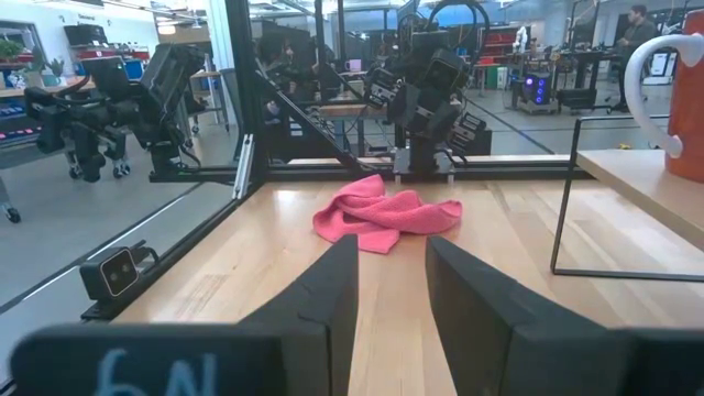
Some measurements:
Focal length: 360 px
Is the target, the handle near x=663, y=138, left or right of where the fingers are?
right

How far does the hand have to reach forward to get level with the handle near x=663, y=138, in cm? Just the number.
17.9

